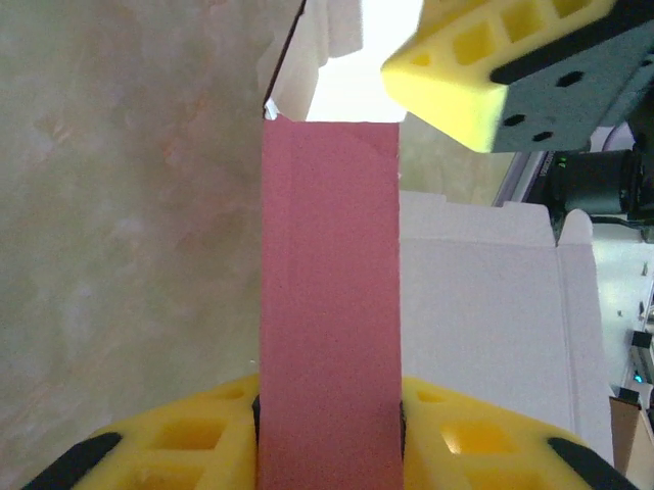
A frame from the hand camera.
Input: Which of the two, pixel <392, 75> or the pink strip at <327, 287>, is further from the camera?
Output: Pixel <392, 75>.
Input: How far away from the viewer does pixel <228, 221> sit? Give it in cm.
Output: 18.2 centimeters.
Input: depth of pixel <519, 435>
Give it in cm.
Output: 6.3 centimeters.
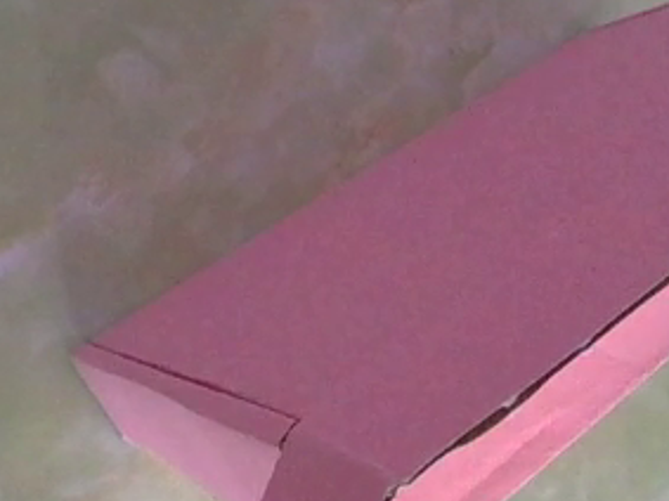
Input: How far away from the viewer does pixel <275, 114> sit? Give it in cm.
Output: 26.5 centimeters.
Input: depth of pixel <199, 246>
Give it in cm.
Output: 25.2 centimeters.
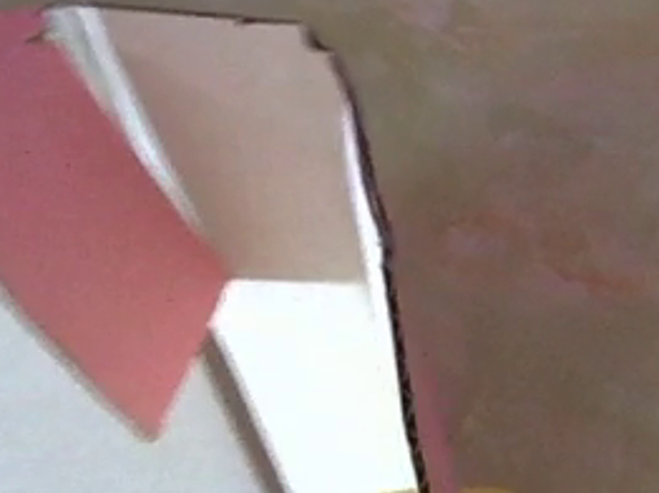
Input: How far away from the viewer does the upright wall at <255, 139> sit? Give it in cm.
Output: 10.4 centimeters.
Input: depth of pixel <544, 479>
Give it in cm.
Output: 17.1 centimeters.
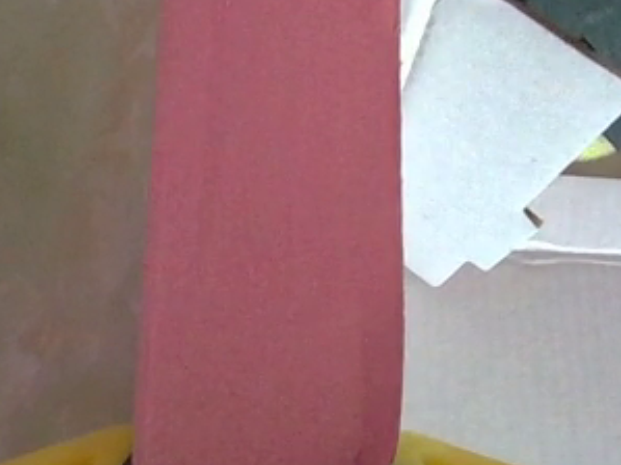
Input: How far away from the viewer does pixel <13, 162> sit? Give it in cm.
Output: 20.7 centimeters.
Input: depth of the paper box at <262, 250>
Give it in cm.
Output: 8.1 centimeters.
